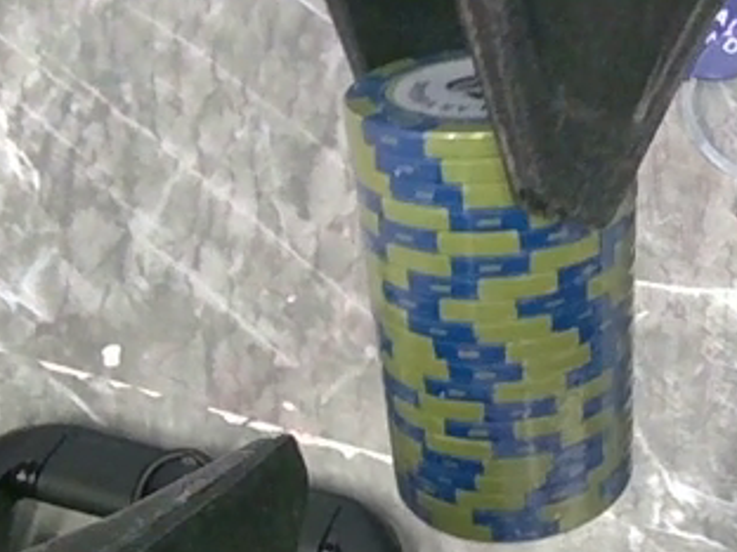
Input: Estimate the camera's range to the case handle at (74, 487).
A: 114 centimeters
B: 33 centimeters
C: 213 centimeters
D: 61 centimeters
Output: B
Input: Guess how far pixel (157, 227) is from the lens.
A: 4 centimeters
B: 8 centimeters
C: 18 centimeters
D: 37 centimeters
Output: D
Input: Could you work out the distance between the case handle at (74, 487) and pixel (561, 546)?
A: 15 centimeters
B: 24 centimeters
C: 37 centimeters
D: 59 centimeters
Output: A
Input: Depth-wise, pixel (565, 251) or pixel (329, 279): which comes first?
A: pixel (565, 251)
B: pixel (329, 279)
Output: A
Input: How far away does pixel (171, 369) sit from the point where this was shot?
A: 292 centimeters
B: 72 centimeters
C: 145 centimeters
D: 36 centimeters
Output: D
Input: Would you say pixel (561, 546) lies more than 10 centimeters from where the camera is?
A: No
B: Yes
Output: B
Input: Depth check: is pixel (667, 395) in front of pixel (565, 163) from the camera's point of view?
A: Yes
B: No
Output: B
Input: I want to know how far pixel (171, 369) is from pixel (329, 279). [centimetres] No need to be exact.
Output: 6 centimeters
